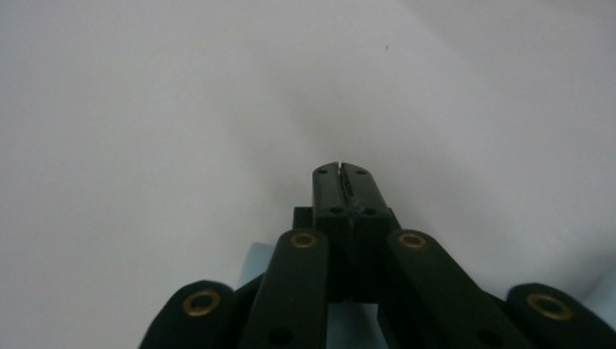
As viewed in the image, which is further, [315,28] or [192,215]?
[315,28]

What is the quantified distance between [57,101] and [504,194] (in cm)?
19.0

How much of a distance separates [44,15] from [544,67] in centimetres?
24.5

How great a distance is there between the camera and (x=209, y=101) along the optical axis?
13.7cm

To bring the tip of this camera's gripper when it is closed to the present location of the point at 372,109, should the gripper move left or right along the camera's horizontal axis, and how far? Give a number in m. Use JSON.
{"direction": "right", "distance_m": 0.020}

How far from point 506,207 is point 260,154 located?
10.0 centimetres

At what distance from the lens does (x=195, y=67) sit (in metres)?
0.144

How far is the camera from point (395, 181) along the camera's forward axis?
0.127m

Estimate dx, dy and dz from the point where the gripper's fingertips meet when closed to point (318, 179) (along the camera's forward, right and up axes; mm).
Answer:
(-19, -5, 5)

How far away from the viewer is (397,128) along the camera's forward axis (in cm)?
13.7

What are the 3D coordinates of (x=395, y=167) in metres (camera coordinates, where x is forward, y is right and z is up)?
(0.129, 0.036, 0.002)

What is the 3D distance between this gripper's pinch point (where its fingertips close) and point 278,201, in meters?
0.022

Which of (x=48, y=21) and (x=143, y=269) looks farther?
(x=48, y=21)

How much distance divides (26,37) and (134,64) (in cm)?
5.3

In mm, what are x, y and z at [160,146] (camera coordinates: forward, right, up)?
(128, -60, 11)

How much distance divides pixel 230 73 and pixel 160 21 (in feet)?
0.158

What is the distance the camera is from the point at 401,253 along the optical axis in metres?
0.067

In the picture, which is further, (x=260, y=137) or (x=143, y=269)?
(x=260, y=137)

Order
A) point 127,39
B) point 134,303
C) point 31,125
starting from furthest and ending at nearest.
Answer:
point 127,39
point 31,125
point 134,303

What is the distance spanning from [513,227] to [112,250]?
0.490 feet

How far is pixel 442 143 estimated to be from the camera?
0.442 ft

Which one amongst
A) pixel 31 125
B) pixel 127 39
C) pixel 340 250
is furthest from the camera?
pixel 127 39

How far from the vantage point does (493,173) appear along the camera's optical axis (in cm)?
13.0

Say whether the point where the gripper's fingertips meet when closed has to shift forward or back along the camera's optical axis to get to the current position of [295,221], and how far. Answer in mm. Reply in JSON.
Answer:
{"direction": "back", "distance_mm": 23}

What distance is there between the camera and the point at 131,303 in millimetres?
105

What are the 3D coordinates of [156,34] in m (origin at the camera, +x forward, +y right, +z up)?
(0.151, -0.073, 0.067)

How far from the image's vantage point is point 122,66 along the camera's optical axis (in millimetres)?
142
